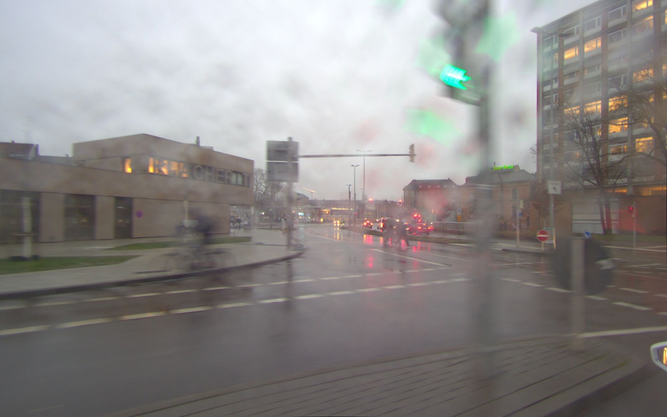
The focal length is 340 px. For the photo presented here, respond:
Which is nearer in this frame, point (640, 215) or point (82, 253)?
point (82, 253)

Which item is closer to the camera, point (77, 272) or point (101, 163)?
point (77, 272)

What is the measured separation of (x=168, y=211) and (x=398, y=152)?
1877 centimetres

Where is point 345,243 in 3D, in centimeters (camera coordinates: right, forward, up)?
(218, 7630, -685)

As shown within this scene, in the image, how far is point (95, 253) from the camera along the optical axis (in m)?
14.8

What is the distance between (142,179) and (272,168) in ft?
38.5

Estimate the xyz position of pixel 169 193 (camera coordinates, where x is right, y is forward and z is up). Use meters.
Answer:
(-13.44, 27.57, 1.37)

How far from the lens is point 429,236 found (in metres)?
30.0

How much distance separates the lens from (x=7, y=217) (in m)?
18.8

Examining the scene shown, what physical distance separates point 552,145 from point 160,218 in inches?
1082

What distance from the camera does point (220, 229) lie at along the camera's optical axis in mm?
8874

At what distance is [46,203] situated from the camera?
20.0 metres

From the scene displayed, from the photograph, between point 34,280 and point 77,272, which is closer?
point 34,280

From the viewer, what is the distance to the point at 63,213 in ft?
69.4

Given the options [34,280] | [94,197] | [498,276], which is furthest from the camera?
[94,197]

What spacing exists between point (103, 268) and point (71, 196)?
51.0 ft

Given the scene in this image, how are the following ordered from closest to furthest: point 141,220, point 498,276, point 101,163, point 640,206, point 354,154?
1. point 498,276
2. point 354,154
3. point 141,220
4. point 101,163
5. point 640,206

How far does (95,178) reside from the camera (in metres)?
22.4

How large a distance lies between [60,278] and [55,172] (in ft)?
54.2

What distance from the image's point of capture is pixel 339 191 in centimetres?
7638

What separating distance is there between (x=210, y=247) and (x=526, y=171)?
60.4 feet

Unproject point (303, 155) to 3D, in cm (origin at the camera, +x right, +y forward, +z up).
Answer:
(-195, 2028, 319)

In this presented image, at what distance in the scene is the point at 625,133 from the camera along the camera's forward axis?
180 feet
